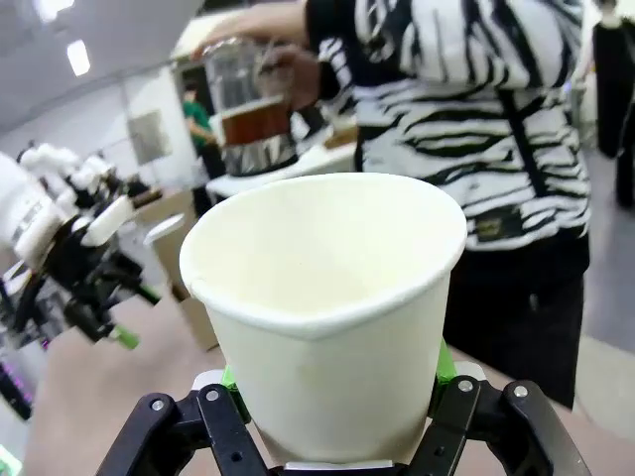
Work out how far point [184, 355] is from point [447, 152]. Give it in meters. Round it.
0.48 m
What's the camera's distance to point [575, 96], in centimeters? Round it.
353 cm
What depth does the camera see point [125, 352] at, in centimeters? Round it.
58 cm
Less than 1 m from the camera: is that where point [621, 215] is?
No
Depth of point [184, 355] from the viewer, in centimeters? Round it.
53 cm
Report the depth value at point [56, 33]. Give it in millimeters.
2301 mm
